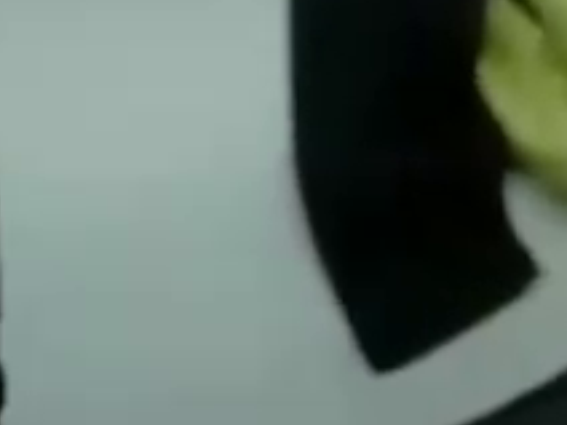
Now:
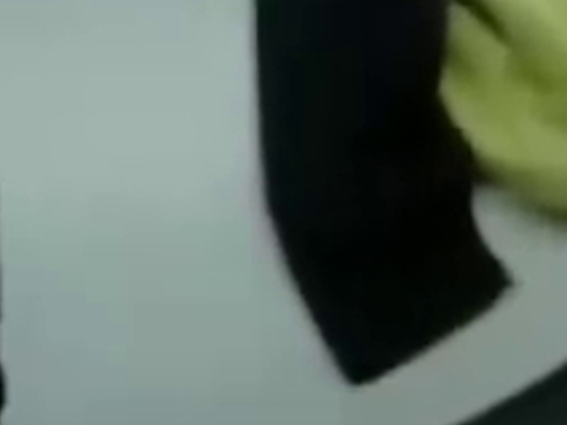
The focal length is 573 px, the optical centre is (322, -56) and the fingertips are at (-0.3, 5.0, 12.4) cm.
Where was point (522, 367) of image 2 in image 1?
[549, 358]
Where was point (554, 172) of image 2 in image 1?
out of view
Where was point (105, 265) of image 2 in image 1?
[122, 253]
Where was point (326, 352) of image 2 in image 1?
[350, 340]
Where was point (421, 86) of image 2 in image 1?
[458, 70]
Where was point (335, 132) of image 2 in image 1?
[368, 115]
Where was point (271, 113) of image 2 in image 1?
[302, 95]
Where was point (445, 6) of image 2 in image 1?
out of view
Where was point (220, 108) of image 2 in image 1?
[250, 89]
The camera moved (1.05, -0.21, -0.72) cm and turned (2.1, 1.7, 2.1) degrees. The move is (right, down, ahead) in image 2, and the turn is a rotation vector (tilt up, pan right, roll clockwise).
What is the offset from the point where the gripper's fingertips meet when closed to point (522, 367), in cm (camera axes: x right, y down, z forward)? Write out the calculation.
In image 1: (549, 358)
Lens distortion: too large to triangulate
Depth ≈ 19.8 cm
Right of the camera ≈ 9.3 cm
Down from the camera ≈ 19.5 cm
From the fingertips = (right, down, depth) - fingertips = (9.3, 19.5, 19.8) - (-0.3, 5.0, 12.4) = (9.6, 14.5, 7.4) cm
Would the fingertips close on that exact spot? no
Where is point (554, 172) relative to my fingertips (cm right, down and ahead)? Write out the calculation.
In image 1: out of view, so can't triangulate
Depth ≈ 24.5 cm
Right of the camera ≈ 11.3 cm
Down from the camera ≈ 11.0 cm
From the fingertips = (right, down, depth) - fingertips = (11.3, 11.0, 24.5) - (-0.3, 5.0, 12.4) = (11.6, 6.0, 12.1) cm
Would the fingertips close on that exact spot? no
